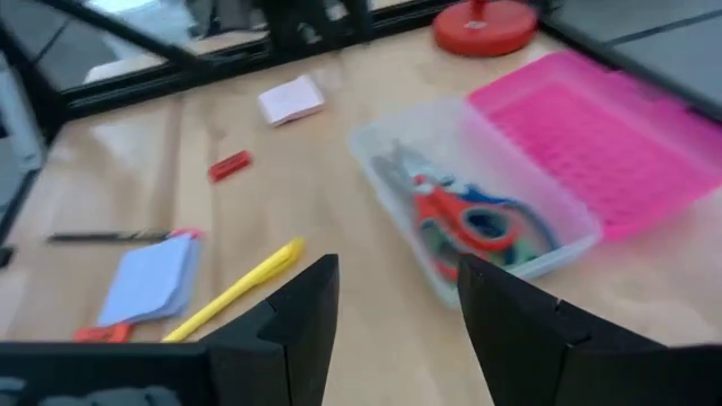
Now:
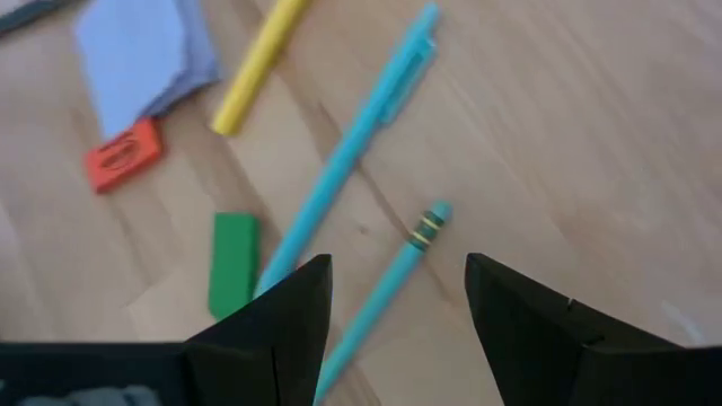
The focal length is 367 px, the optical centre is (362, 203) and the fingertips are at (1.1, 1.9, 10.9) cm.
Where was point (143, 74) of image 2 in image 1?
[141, 298]
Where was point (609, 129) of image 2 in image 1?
out of view
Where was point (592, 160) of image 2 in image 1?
out of view
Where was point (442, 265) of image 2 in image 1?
out of view
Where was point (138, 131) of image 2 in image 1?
[117, 329]
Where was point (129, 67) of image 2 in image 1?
[136, 291]
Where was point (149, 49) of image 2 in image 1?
[153, 286]
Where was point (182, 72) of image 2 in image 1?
[161, 306]
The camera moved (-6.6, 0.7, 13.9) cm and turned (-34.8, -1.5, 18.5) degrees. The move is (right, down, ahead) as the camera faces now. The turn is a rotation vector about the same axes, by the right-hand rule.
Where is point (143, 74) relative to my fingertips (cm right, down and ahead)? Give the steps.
In image 1: (141, 298)
Lens distortion: too large to triangulate
Depth by eye ~ 17.6 cm
Right of the camera ~ -10.7 cm
Down from the camera ~ -6.3 cm
Offset = (right, down, depth) - fingertips = (-10.7, -6.3, 17.6) - (1.1, 1.9, 10.9) = (-11.8, -8.2, 6.7) cm
Between the fingers? no
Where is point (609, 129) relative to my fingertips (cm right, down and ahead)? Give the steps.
In image 1: out of view, so can't triangulate
Depth by eye ~ 12.8 cm
Right of the camera = (x - centre x) * depth / focal length = (609 - 362) * 12.8 / 367 = 8.6 cm
Down from the camera = (y - centre y) * depth / focal length = (129 - 203) * 12.8 / 367 = -2.6 cm
Offset = (right, down, depth) - fingertips = (8.6, -2.6, 12.8) - (1.1, 1.9, 10.9) = (7.5, -4.5, 1.9) cm
Between the fingers? no
